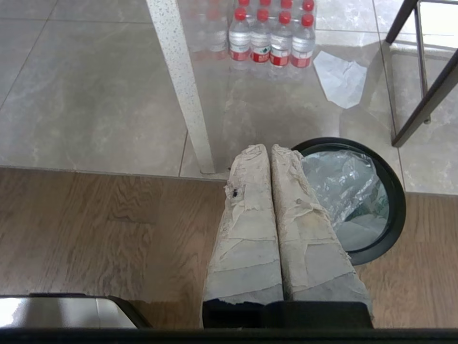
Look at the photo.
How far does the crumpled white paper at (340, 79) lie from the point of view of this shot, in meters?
1.016m
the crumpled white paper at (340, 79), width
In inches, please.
6.2in
